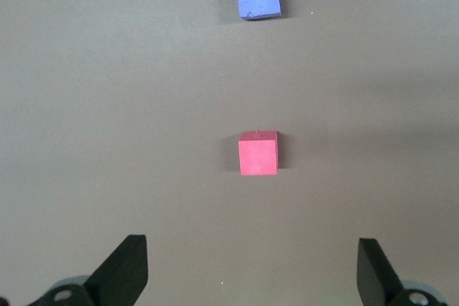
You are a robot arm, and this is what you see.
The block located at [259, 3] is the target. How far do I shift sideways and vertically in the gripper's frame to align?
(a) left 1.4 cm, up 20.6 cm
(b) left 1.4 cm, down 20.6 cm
(a)
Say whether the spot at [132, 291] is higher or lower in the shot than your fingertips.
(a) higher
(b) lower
(b)
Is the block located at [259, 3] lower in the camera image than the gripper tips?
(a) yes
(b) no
(b)
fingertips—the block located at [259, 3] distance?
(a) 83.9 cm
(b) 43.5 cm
(b)
